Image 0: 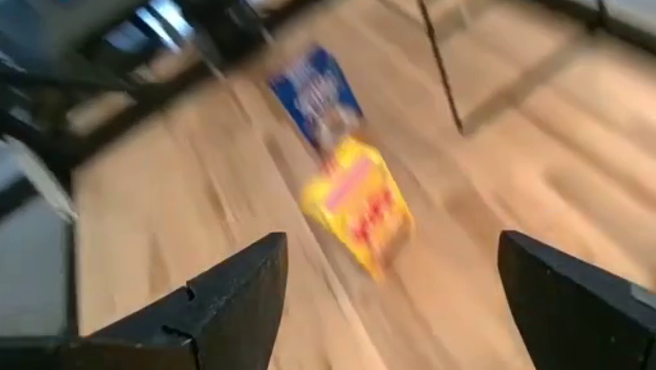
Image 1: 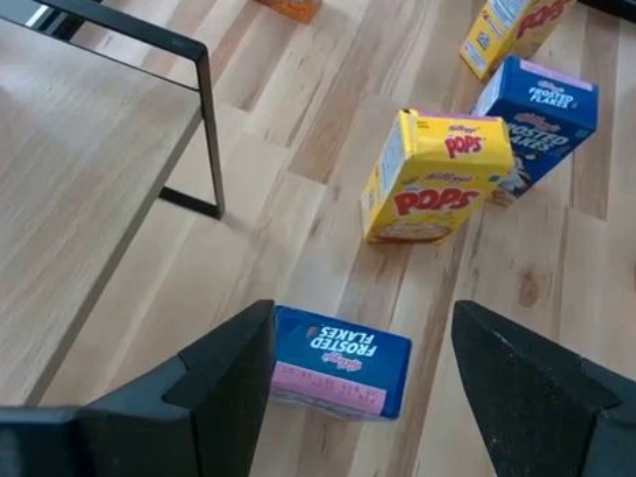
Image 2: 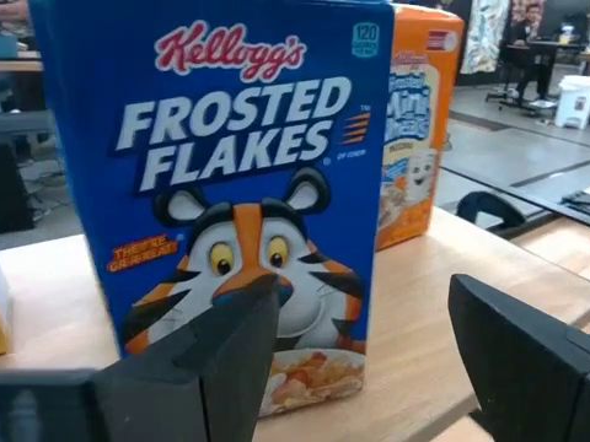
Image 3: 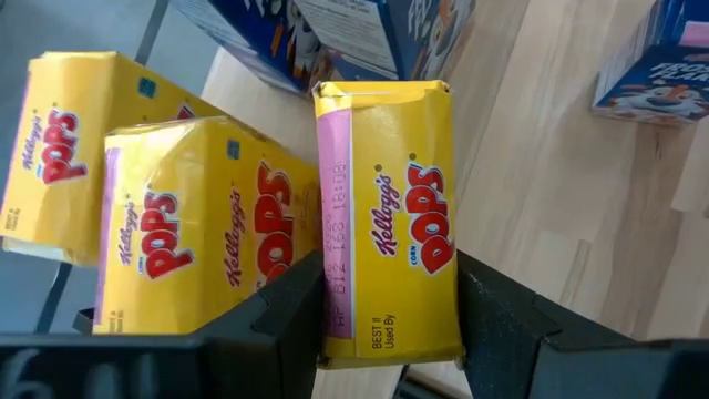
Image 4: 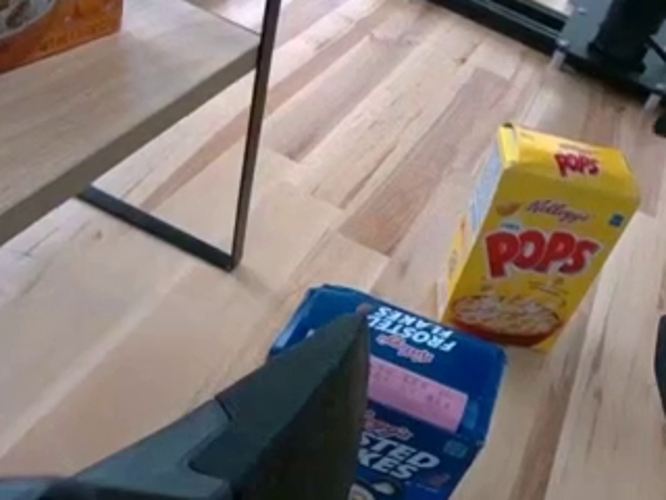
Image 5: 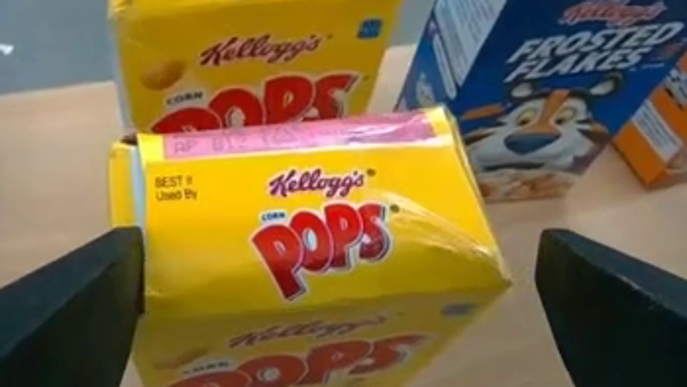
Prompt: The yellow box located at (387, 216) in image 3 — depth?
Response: 3.3 inches

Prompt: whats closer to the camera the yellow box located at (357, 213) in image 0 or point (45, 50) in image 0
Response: The yellow box located at (357, 213) in image 0

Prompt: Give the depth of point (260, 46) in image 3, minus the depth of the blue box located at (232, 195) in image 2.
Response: 3.0 inches

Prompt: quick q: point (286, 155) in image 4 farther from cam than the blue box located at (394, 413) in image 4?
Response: Yep

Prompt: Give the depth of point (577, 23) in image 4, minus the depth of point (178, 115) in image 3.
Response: 21.3 inches

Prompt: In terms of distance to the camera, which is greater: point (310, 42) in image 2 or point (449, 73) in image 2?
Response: Point (449, 73) in image 2

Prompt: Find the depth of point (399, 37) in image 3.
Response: 4.8 inches

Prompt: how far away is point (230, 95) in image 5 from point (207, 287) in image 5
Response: 3.2 inches

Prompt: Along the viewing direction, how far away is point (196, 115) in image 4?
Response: 19.4 inches

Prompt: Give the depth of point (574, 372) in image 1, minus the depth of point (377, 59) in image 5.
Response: -4.5 inches

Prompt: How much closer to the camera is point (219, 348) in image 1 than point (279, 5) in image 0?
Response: 26.7 inches

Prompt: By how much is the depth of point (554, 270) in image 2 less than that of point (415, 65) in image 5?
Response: 1.7 inches

